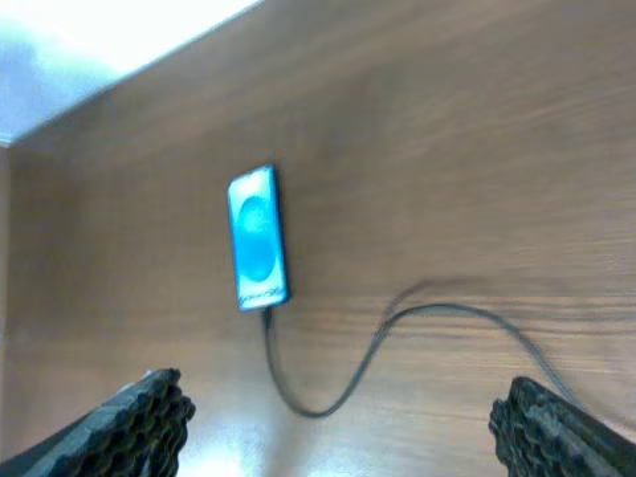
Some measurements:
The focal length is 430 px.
Q: Which one is farther, camera-wise: the surface at (494, 192) or the surface at (323, 453)? Reply in plain English.
A: Of the surface at (494, 192) and the surface at (323, 453), the more distant from the viewpoint is the surface at (323, 453).
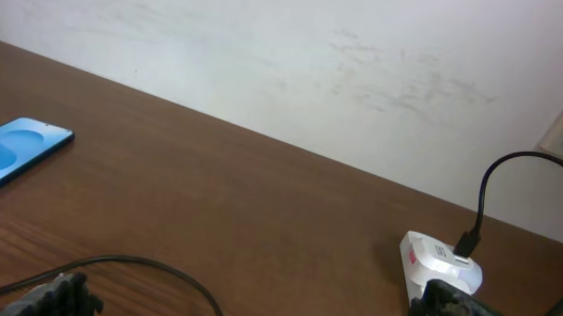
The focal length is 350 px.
Q: Which one is farther, camera-wise: the surface at (411, 278) or the surface at (521, 259)? Reply in plain English.
A: Of the surface at (411, 278) and the surface at (521, 259), the more distant from the viewpoint is the surface at (521, 259).
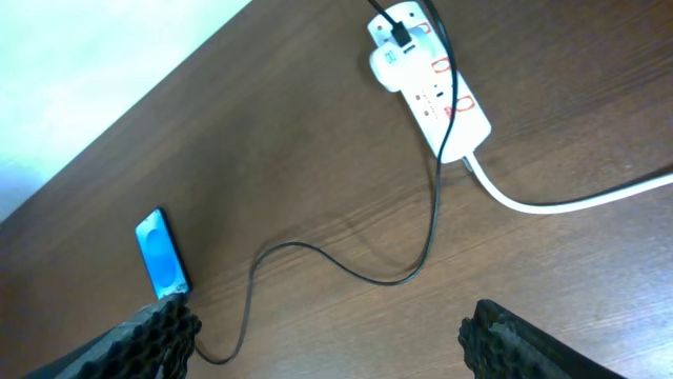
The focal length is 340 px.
Q: Which one is farther, camera-wise: the surface at (355, 317) or the surface at (567, 210)? Reply in plain English.
A: Of the surface at (355, 317) and the surface at (567, 210), the more distant from the viewpoint is the surface at (355, 317).
